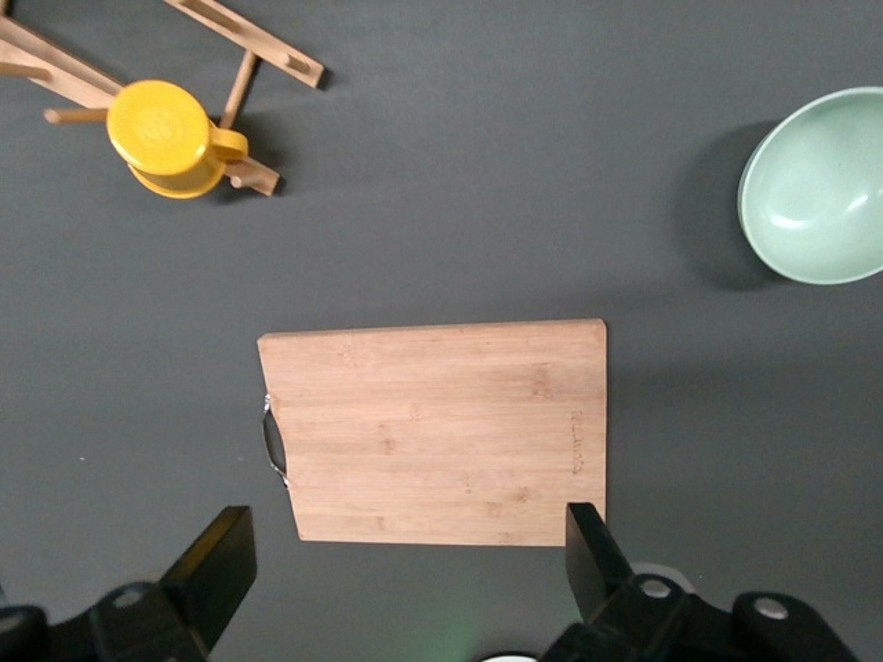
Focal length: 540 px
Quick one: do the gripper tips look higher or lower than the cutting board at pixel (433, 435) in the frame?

lower

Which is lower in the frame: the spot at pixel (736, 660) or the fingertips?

the spot at pixel (736, 660)

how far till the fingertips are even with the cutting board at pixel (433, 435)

around 35.9 centimetres

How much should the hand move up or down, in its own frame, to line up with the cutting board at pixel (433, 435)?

down 6.6 centimetres

